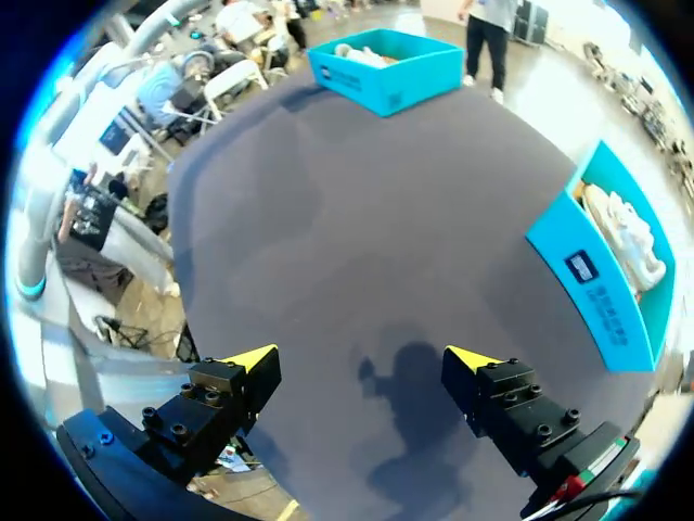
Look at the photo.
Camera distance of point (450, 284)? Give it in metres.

About 0.331 metres.

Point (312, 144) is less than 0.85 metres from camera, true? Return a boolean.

True

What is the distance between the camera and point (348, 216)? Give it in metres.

About 0.393 metres.

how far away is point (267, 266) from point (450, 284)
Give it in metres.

About 0.316 metres.

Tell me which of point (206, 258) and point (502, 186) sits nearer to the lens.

Point (502, 186).

